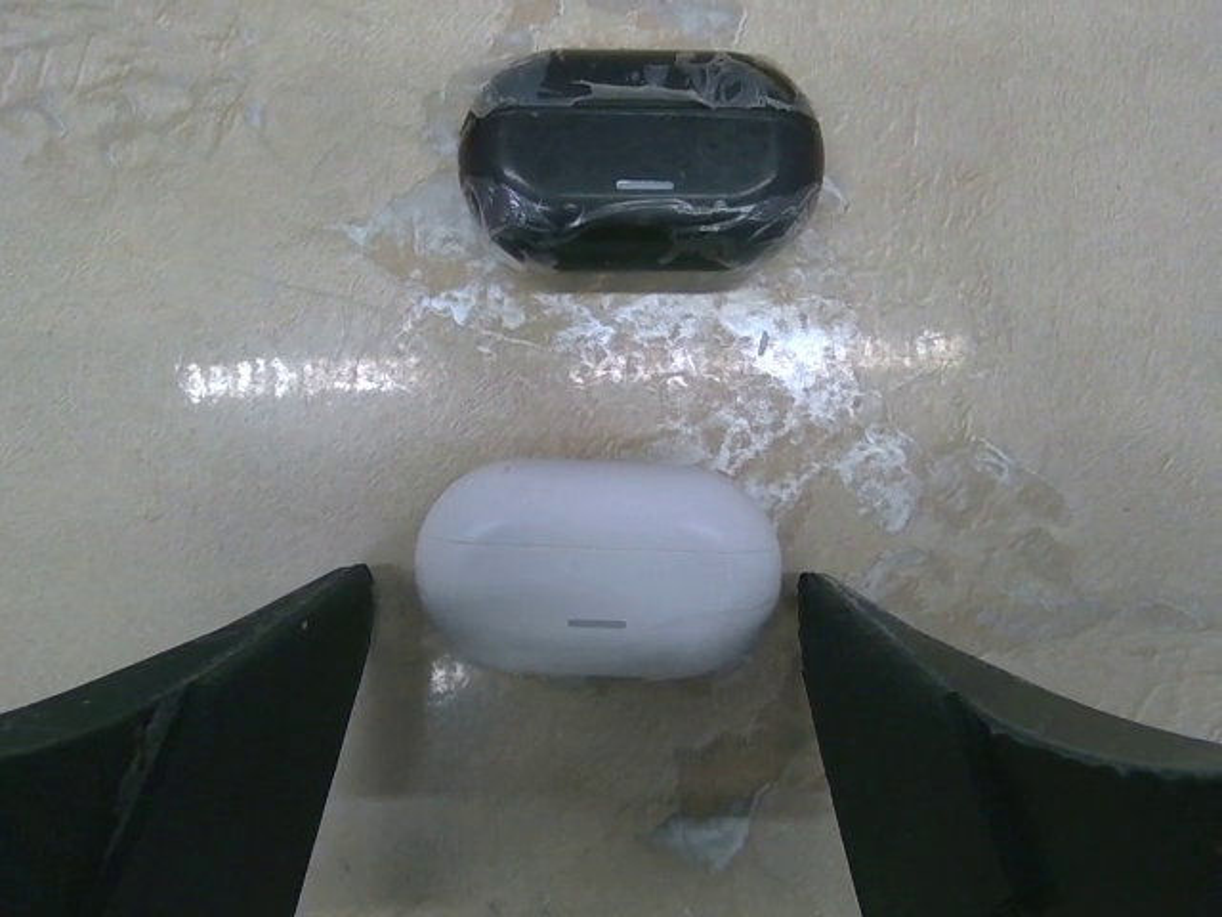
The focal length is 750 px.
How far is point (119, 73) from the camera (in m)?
0.148
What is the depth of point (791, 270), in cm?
15.2
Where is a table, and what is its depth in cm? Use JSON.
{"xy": [191, 287], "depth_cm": 14.9}
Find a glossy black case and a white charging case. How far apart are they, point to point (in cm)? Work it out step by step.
Glossy black case: pixel (642, 157), depth ≈ 12.7 cm
White charging case: pixel (598, 566), depth ≈ 12.9 cm
Gap across the image ≈ 7.0 cm
Depth gap = 12.9 - 12.7 = 0.2 cm
Distance = sqrt(gap across the image^2 + depth gap^2) = sqrt(7.0^2 + 0.2^2) = 7.0 cm
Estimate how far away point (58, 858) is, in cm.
6.5
